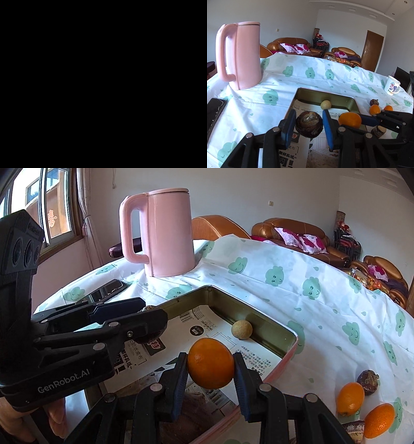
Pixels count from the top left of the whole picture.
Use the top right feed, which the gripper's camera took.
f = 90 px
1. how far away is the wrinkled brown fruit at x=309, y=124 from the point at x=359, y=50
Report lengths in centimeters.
457.0
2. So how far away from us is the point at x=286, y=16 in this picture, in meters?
2.404
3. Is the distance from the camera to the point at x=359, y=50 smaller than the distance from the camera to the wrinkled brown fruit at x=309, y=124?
No.
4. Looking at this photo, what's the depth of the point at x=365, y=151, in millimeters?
48
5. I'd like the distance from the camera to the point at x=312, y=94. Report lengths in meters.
0.228
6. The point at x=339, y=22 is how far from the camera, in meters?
3.613
